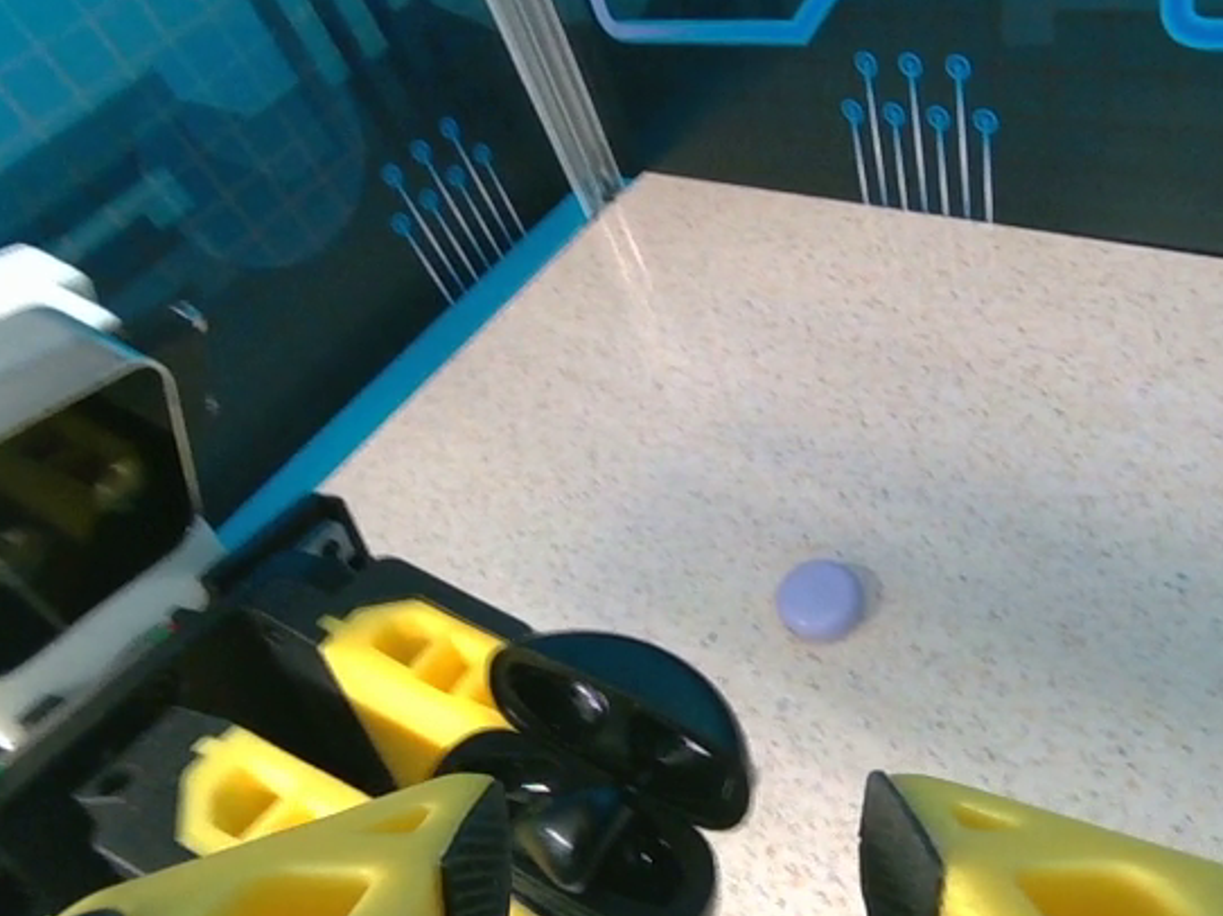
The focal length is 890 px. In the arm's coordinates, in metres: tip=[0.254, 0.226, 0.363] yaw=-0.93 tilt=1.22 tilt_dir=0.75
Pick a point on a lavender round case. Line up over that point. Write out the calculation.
Lavender round case: at (822, 601)
Where the gripper would land: below the picture
Offset right in the picture ~ -0.016 m
Offset up in the picture ~ 0.254 m
Picture right, in the arm's axes = (cos(yaw), sin(yaw)) = (cos(-0.93), sin(-0.93)) = (0.598, -0.802)
Picture up, in the arm's axes = (-sin(yaw), cos(yaw)) = (0.802, 0.598)
Move = offset right * picture right + offset up * picture up = -0.016 * (0.598, -0.802) + 0.254 * (0.802, 0.598) = (0.194, 0.165) m
Goal = tip + move = (0.254, 0.226) + (0.194, 0.165) = (0.448, 0.391) m
Length of the move = sqrt(0.194**2 + 0.165**2) = 0.255 m
Already lined up (within 0.02 m)? 0.255 >= 0.02, so no
